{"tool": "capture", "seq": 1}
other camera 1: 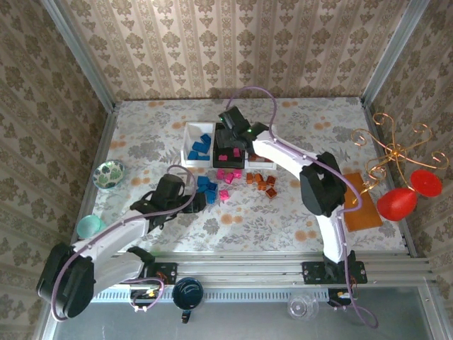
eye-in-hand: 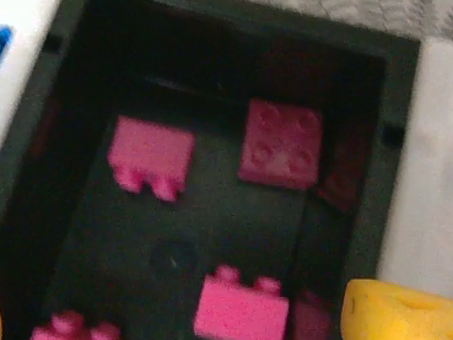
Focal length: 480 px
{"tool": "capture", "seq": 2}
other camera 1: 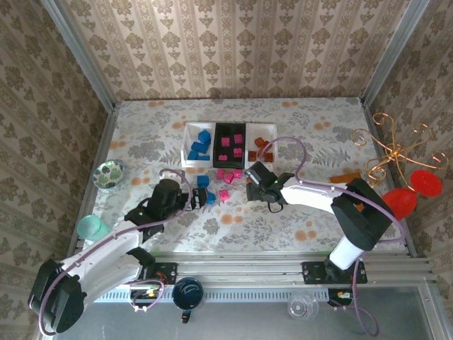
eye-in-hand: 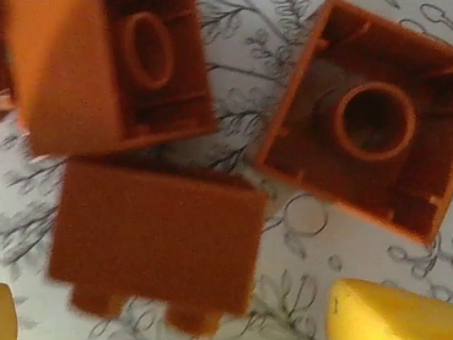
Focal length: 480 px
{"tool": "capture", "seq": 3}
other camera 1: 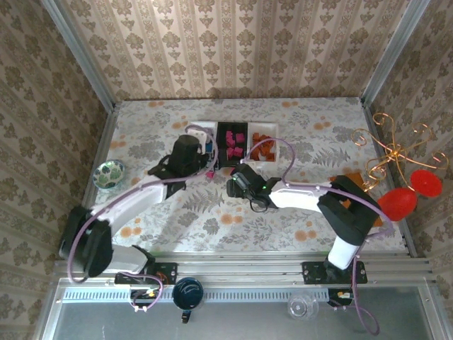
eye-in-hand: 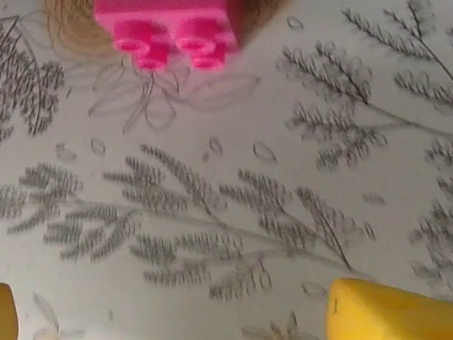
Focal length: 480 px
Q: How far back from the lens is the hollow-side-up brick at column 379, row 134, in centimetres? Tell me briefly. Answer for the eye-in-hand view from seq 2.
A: The depth is 9.1 centimetres.
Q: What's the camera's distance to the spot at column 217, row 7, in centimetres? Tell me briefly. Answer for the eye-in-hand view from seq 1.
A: Its depth is about 15.6 centimetres.
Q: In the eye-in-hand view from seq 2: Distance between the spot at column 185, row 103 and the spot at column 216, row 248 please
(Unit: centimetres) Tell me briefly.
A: They're about 2.9 centimetres apart.
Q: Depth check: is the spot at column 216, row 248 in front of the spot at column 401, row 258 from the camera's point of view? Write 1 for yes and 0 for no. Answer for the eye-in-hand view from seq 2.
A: 1
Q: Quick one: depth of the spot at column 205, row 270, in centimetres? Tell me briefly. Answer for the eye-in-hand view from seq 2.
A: The depth is 7.3 centimetres.
